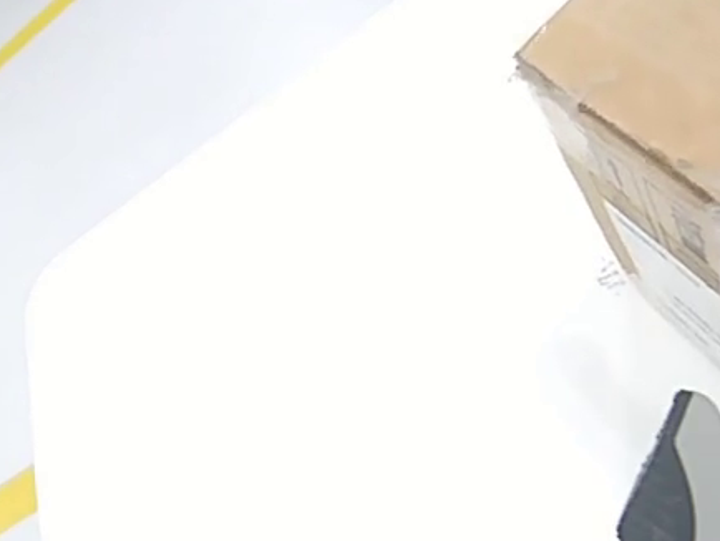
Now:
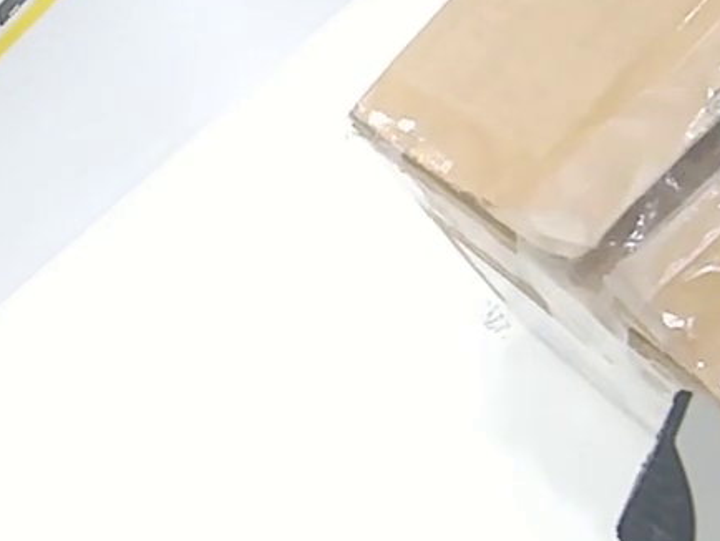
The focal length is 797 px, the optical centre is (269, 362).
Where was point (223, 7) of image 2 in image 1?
out of view
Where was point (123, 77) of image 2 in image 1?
[192, 32]
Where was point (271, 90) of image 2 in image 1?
[374, 35]
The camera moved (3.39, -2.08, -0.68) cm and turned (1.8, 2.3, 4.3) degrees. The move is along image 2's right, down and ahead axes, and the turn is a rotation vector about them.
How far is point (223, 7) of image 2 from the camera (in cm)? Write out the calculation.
In image 1: out of view, so can't triangulate
Estimated depth ~ 181.6 cm
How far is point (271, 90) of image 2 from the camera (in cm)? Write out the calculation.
In image 1: (374, 35)
Lens distortion: small
Corrected for the turn = (374, 35) rotated by (-1.8, -2.3, -4.3) degrees = (317, 59)
Disparity in x = 317 - 271 = 46 px
Pixels from centre = 317 - 269 = 48 px
Depth = (focal length * move right - pixels from centre * move ahead) / disparity = (797 * 3.39 - 48 * (-0.68)) / 46 = (2701.83 - (-32.64)) / 46 = 2734.47 / 46 = 59.4 cm
